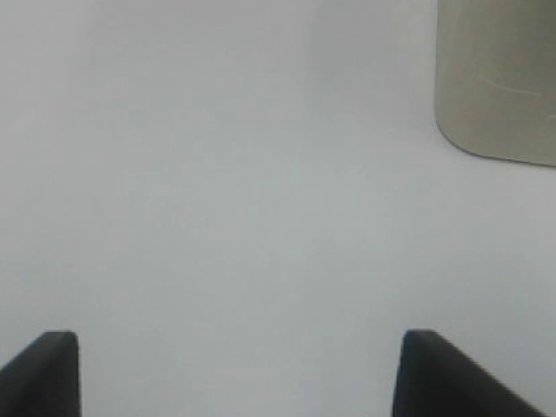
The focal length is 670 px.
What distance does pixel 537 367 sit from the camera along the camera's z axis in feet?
1.154

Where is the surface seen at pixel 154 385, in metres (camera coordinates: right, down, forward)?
(-0.061, 0.087, 0.330)

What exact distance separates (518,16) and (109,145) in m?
0.236

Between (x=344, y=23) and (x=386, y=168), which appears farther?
(x=344, y=23)

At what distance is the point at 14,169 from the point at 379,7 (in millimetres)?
277

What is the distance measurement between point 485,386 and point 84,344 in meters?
0.275

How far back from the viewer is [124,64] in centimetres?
44.5

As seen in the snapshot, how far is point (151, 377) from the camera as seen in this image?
33.2 cm

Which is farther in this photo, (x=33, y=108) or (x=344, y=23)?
(x=344, y=23)

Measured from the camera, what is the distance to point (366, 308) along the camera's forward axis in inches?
14.25

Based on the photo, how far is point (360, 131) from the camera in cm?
42.8

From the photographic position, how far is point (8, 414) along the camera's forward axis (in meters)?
0.086

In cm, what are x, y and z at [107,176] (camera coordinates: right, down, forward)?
(-10.1, -1.9, 39.5)

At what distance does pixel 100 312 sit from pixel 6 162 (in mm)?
117

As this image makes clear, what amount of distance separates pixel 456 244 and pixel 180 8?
0.825 feet

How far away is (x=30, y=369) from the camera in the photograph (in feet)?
0.319

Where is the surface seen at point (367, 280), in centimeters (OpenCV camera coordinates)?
(4.9, 3.9, 37.1)

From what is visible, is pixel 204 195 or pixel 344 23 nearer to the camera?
pixel 204 195

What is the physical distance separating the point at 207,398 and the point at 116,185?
0.452 ft

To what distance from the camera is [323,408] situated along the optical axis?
0.331 meters

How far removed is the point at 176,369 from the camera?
13.20 inches
